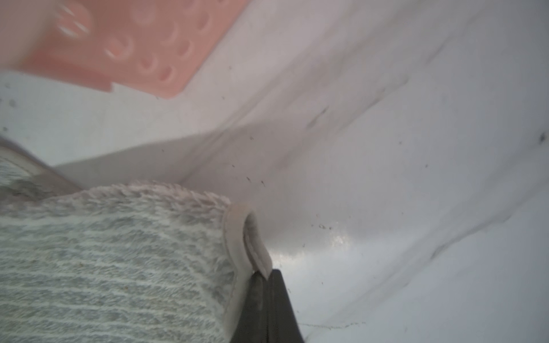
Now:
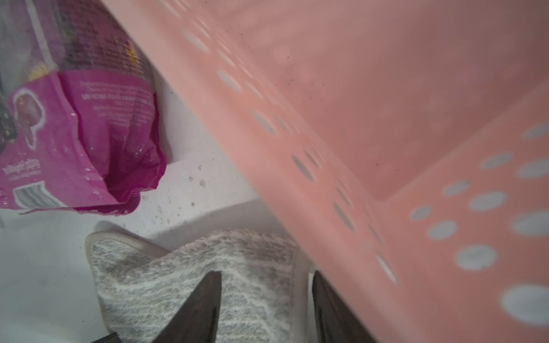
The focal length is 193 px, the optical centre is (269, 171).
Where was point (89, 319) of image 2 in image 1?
out of view
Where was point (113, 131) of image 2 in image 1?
out of view
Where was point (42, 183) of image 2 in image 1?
out of view
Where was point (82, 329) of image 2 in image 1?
out of view
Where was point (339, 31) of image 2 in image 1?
out of view
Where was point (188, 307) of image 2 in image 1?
on the gripper
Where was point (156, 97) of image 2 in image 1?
out of view
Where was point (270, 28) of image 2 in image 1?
out of view
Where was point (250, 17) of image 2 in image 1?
out of view
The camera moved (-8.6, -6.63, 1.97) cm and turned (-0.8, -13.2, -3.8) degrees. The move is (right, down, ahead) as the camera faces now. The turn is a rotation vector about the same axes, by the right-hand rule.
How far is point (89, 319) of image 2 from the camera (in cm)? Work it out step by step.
Same point in image 1: out of view, so can't triangulate
Depth: about 21.0 cm
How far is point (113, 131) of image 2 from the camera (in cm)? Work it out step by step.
Same point in image 1: out of view, so can't triangulate
Depth: about 11.0 cm
